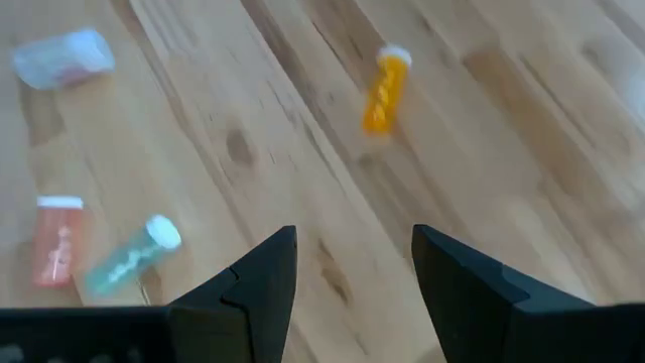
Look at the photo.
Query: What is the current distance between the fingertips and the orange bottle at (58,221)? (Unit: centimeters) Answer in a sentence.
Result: From the end effector fingertips to the orange bottle at (58,221) it is 25.6 cm.
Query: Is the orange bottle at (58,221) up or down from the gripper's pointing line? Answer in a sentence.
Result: For pointing at the orange bottle at (58,221), the required vertical shift in the end effector's frame is down.
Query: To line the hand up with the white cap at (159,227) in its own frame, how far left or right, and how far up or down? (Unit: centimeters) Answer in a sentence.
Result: Aligning the claw with the white cap at (159,227) in gripper coordinates takes 13.5 cm to the left and 5.8 cm down.
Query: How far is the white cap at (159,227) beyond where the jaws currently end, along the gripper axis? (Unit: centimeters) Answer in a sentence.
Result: The fingertips would draw level with the white cap at (159,227) after a forward move of 11.5 cm.
